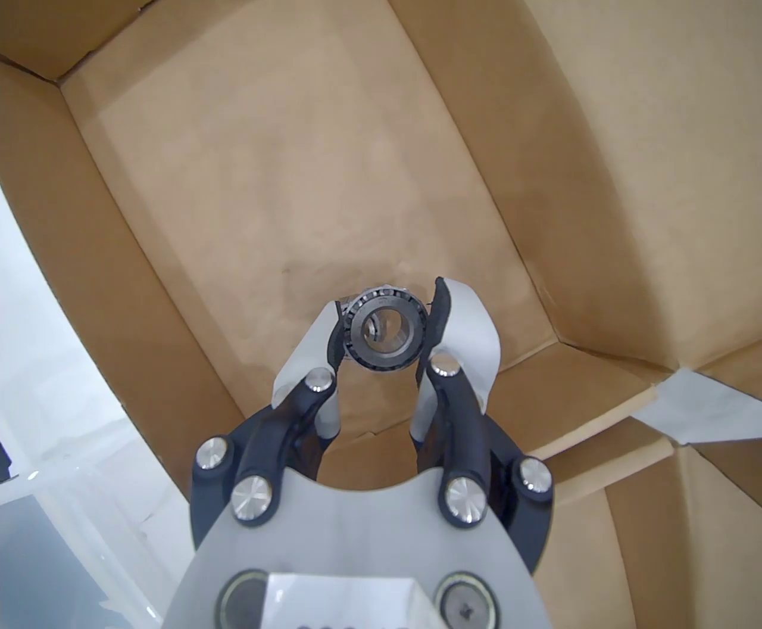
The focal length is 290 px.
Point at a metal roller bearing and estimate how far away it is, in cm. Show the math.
Position in the image: (369, 328)
Edge pixels: (383, 286), (388, 370)
Size in the image = √((388 - 383)² + (370 - 286)²) = 84 px
Actual size ≈ 3.8 cm
Distance = focal length × actual size / size in the image = 290 × 3.8 / 84 = 13.1 cm
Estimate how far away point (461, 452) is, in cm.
6.4
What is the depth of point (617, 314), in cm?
11.5
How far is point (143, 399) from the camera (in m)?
0.128
